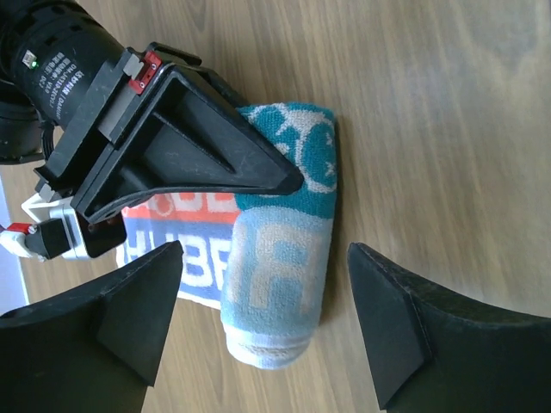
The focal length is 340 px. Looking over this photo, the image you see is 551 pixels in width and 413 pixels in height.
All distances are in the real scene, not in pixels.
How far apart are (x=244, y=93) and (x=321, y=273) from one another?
0.419 feet

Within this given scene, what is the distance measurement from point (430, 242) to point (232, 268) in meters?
0.103

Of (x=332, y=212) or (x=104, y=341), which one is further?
(x=332, y=212)

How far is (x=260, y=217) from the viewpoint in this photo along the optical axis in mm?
177

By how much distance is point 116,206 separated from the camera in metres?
0.186

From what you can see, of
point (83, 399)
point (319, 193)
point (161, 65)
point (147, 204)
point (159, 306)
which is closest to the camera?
point (83, 399)

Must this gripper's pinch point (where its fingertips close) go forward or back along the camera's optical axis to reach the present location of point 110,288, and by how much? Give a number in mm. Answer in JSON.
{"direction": "back", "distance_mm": 58}

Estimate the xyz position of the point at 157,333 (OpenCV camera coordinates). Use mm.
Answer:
(-43, 43, 118)

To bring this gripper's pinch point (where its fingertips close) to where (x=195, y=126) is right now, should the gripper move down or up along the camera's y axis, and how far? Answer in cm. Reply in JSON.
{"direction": "up", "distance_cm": 5.9}

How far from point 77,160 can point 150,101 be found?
2.06 inches

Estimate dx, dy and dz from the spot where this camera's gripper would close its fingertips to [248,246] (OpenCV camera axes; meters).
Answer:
(-0.010, 0.002, 0.030)

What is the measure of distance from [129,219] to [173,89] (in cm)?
18.9

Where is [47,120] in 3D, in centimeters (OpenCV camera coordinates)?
(-14.1, -5.6, 20.4)

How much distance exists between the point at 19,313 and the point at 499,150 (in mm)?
176

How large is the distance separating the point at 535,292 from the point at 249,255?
0.132m

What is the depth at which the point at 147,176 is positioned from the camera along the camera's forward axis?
7.01 inches

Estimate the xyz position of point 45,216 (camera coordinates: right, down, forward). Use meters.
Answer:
(-0.147, 0.003, 0.210)

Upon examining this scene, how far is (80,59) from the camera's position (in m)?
0.168

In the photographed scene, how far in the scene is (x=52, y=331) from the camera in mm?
64

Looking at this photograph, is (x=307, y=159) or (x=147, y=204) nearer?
(x=307, y=159)

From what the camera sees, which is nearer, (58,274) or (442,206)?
(442,206)

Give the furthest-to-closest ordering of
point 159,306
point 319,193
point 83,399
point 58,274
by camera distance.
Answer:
point 58,274 → point 319,193 → point 159,306 → point 83,399

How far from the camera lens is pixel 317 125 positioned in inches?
6.64

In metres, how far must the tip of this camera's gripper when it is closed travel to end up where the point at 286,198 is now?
0.033

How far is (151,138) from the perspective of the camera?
173mm

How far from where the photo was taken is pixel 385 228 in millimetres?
180

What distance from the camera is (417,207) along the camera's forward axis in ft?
0.554
